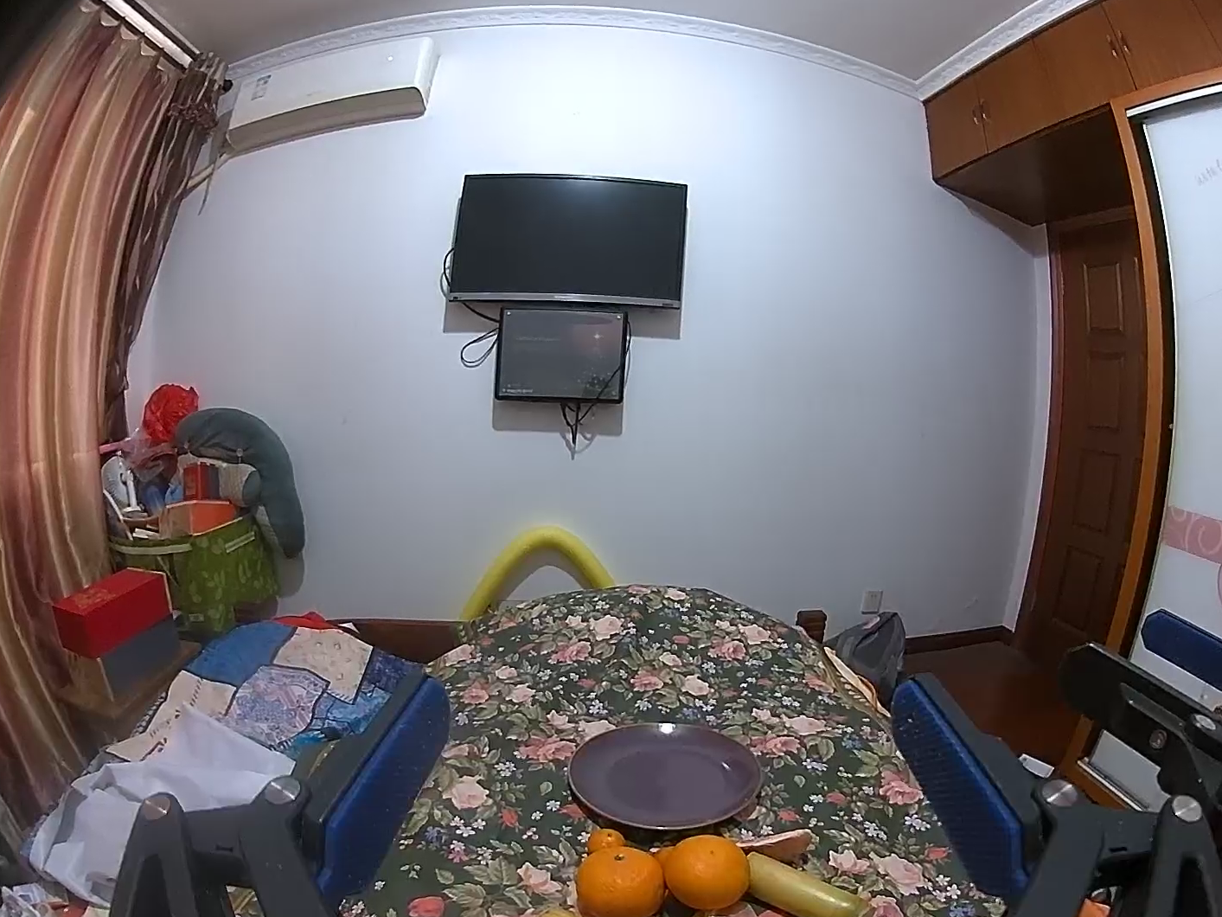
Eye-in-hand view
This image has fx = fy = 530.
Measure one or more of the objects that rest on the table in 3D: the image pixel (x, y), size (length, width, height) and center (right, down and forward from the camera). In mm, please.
1. orange fruit: [706, 872], [54, 47, 57], [58, 303, 284] mm

